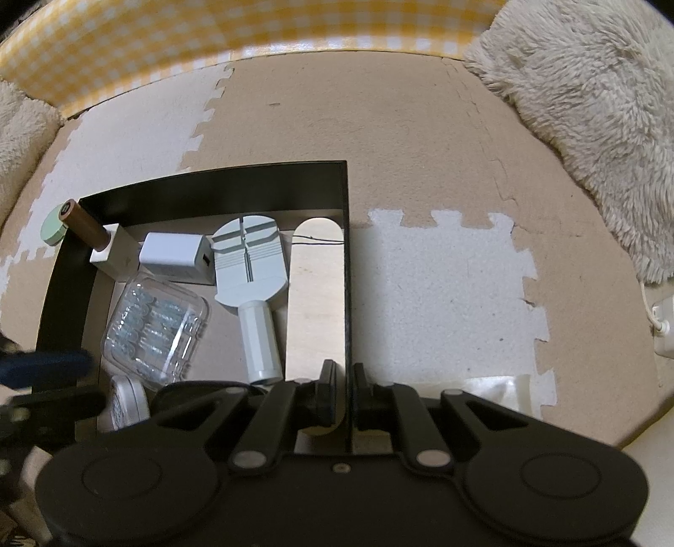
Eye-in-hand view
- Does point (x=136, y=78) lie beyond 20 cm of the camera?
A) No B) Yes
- B) Yes
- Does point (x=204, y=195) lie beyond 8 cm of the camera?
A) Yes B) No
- A) Yes
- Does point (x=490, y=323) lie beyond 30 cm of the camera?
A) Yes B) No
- B) No
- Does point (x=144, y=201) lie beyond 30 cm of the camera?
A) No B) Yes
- A) No
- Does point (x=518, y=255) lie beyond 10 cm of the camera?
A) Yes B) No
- A) Yes
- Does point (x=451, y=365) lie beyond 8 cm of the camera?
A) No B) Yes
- B) Yes
